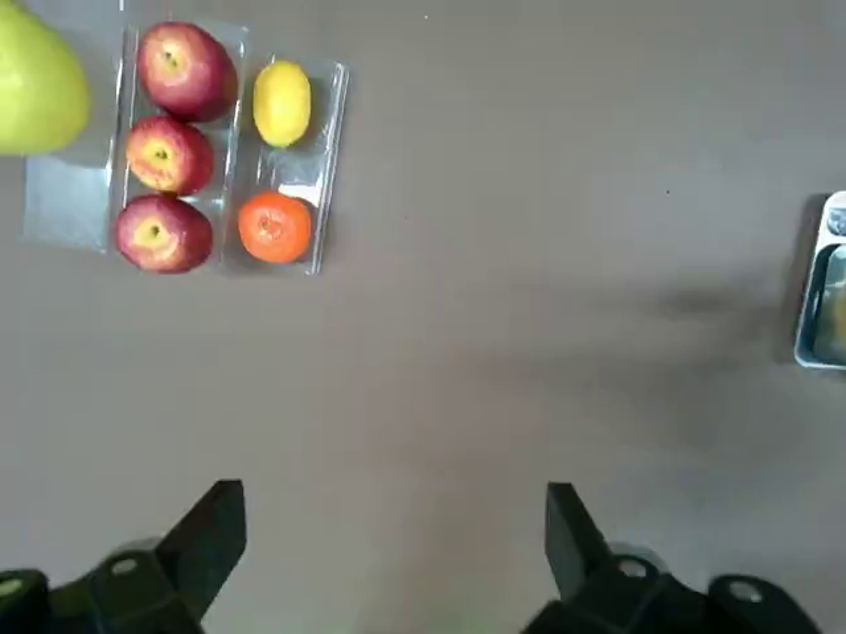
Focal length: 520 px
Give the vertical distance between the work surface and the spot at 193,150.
Its height is 135 millimetres.
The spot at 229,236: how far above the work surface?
It's 75 millimetres up.
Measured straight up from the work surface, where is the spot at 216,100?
Its height is 124 millimetres.
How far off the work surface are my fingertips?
I'd estimate 468 millimetres.
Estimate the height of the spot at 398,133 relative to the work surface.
Its height is 0 millimetres.
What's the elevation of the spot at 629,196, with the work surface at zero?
It's 0 millimetres up.
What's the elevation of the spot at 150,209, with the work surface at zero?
Its height is 147 millimetres.
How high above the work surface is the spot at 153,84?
Its height is 154 millimetres.
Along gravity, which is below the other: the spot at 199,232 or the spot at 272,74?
The spot at 272,74 is lower.
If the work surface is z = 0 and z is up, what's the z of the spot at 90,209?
Its height is 137 millimetres.
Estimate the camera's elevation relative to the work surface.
It's 613 millimetres up.
